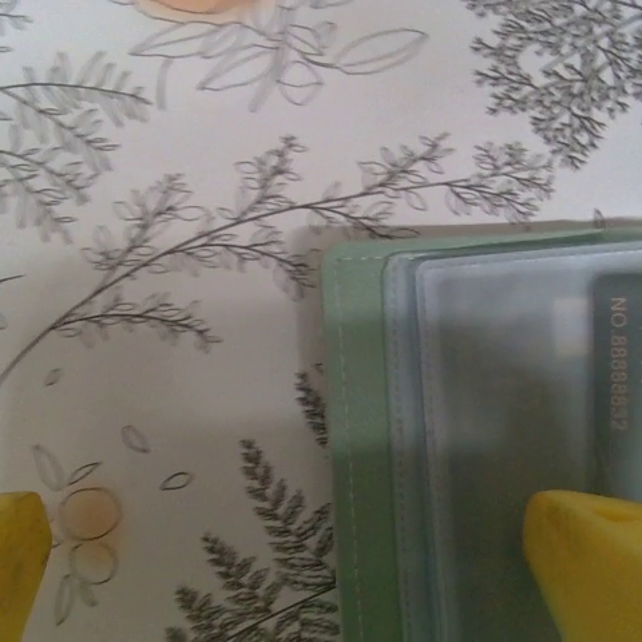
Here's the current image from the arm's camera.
Figure out the three-component gripper-frame offset to the sage-green bi-fold wallet. No need to be exact. Answer in a sentence.
Answer:
That's 32 mm right, 19 mm up and 20 mm forward.
